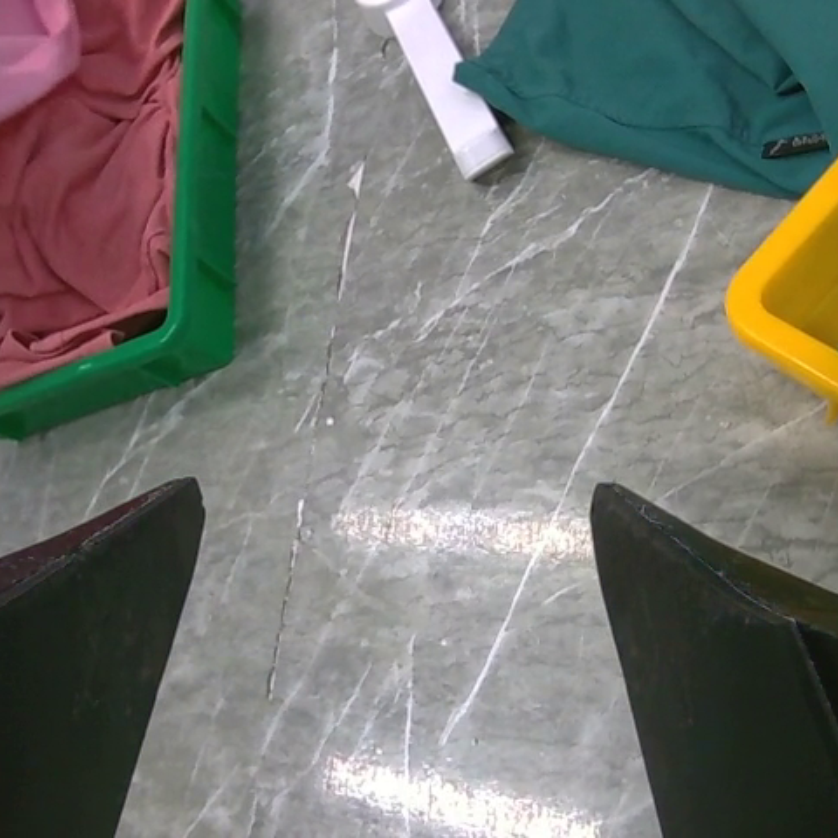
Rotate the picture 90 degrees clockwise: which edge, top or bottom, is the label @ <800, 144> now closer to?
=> bottom
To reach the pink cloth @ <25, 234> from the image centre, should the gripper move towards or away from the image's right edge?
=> away from
